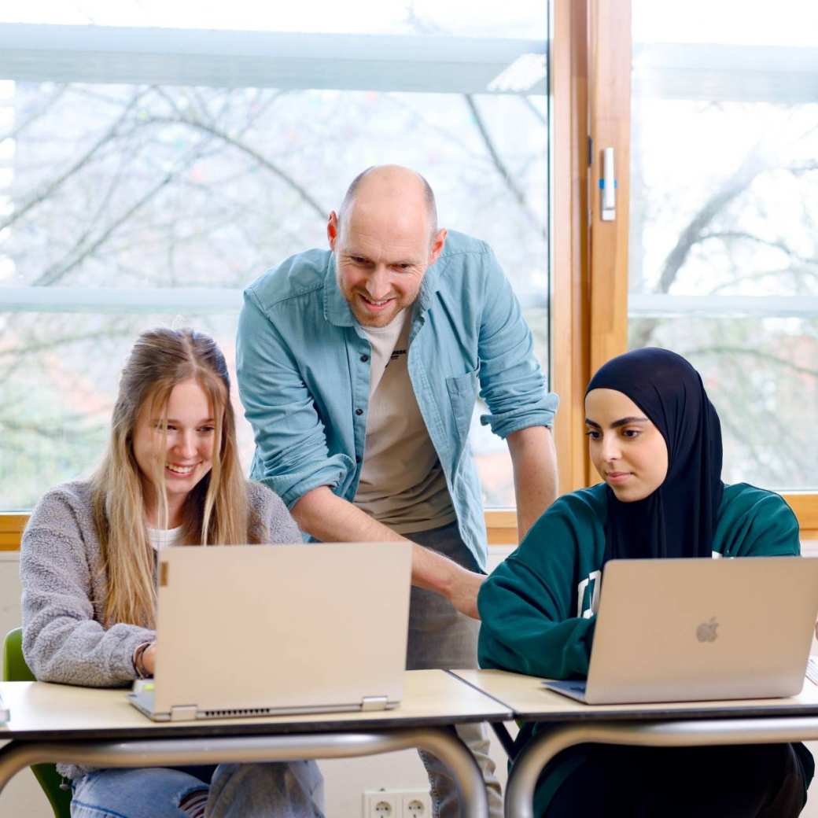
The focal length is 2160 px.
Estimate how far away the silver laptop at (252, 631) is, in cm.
274.1
